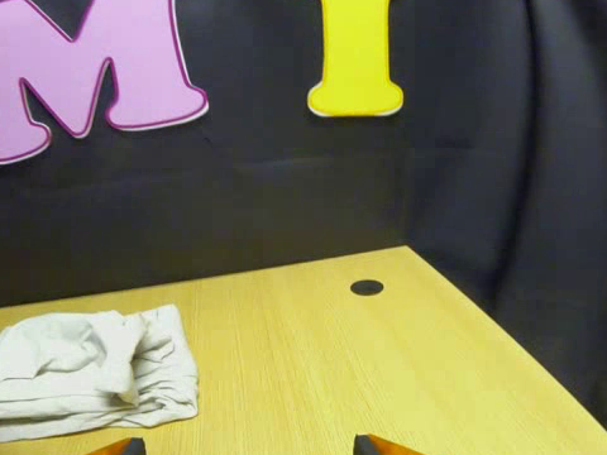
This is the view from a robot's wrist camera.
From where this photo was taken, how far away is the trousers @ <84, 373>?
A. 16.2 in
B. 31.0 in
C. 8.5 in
A. 16.2 in
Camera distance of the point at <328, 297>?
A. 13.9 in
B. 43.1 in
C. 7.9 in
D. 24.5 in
D. 24.5 in
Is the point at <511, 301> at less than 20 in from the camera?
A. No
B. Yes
A. No
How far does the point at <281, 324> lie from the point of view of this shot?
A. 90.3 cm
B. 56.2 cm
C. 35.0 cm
B. 56.2 cm
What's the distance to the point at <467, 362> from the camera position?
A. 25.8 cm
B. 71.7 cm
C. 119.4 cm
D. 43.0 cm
D. 43.0 cm
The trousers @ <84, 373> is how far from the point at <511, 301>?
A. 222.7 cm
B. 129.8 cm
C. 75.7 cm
C. 75.7 cm
